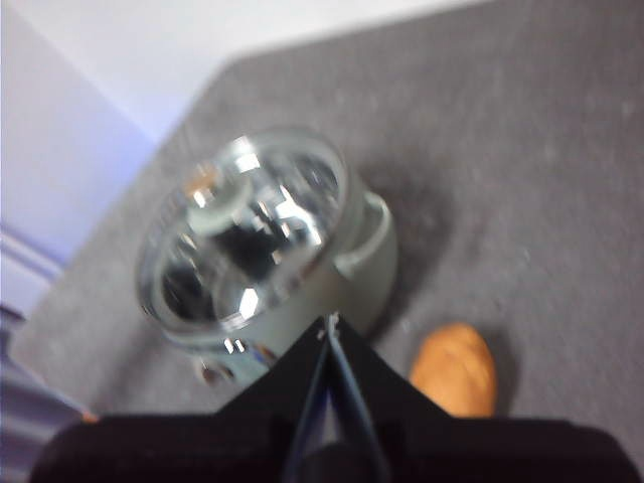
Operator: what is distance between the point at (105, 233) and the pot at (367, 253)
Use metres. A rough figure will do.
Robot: 0.67 m
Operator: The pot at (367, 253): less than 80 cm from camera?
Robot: yes
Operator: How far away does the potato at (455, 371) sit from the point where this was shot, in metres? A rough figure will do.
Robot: 0.34 m
